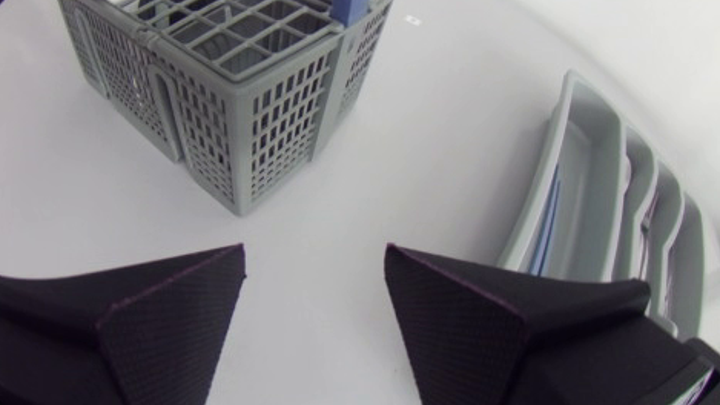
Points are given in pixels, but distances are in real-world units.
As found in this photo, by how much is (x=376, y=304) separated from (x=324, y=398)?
0.219 ft

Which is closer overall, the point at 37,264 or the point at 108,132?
the point at 37,264

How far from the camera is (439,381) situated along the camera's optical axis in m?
0.081

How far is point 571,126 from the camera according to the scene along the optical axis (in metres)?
0.354

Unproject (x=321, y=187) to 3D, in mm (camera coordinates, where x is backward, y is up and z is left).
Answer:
(-241, 10, 27)

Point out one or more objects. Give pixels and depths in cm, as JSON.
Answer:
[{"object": "drawer organizer", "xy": [596, 210], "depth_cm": 26.7}]

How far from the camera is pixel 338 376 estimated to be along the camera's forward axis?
0.186 m

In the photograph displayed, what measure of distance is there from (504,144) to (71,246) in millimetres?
366

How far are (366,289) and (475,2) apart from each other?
18.91 inches

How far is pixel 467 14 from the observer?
43.5 cm

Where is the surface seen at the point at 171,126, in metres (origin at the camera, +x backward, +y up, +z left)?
(-0.181, 0.043, 0.111)

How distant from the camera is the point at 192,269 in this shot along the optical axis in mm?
78

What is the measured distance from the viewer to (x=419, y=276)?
3.75 inches

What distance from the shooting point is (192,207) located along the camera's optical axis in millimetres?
209

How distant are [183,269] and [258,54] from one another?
93mm

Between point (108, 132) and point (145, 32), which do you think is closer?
point (145, 32)

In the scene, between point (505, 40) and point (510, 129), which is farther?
point (505, 40)

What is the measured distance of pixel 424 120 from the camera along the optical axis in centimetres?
29.9
